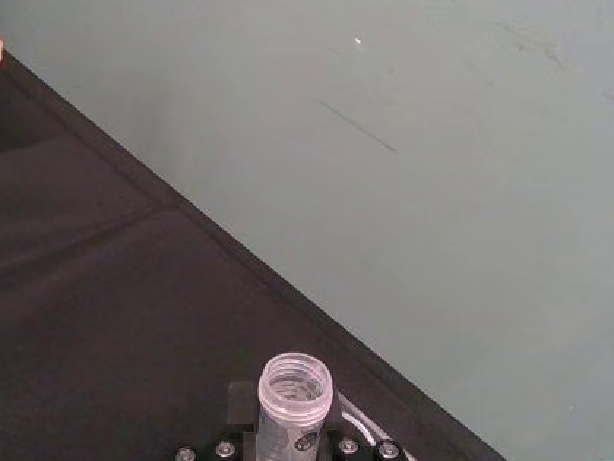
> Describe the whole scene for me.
A clear, open threaded tube sits at the bottom of the frame, near some dark hardware with screws and a pale cable. Behind it, dark fabric-like material with a raised seam fills the lower left, and a plain grey-green surface fills the upper right. The edge between the two runs diagonally across the view.
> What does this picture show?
A close view of an open clear plastic tube at the bottom edge, with dark cloth-like material on the left and a smooth grey-green surface on the right.
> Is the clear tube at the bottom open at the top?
Yes, its top is open.
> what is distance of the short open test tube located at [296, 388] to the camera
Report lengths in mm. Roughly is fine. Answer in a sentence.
The distance from the camera to the short open test tube located at [296, 388] comes out to 150 mm.
